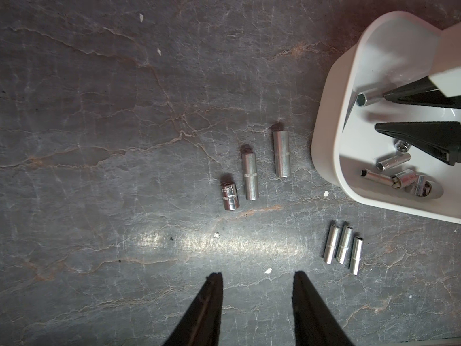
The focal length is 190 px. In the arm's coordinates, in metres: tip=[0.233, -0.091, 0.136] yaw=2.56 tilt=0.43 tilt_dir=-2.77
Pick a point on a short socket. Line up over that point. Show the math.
Short socket: at (231, 202)
Where the gripper would land: (228, 208)
Offset right in the image: about 0.002 m
Offset up in the image: about 0.006 m
Image right, in the arm's axes = (cos(yaw), sin(yaw)) = (cos(2.56), sin(2.56)) = (-0.836, 0.549)
Image up, in the arm's axes = (-sin(yaw), cos(yaw)) = (-0.549, -0.836)
Move = offset right * image right + offset up * image up = 0.002 * (-0.836, 0.549) + 0.006 * (-0.549, -0.836) = (-0.005, -0.004) m
New position = tip + move = (0.233, -0.091) + (-0.005, -0.004) = (0.228, -0.095) m
Distance to move = sqrt((-0.005)^2 + (-0.004)^2) = 0.006 m
Lined up to begin with (within 0.02 m)? 0.006 < 0.02, so yes
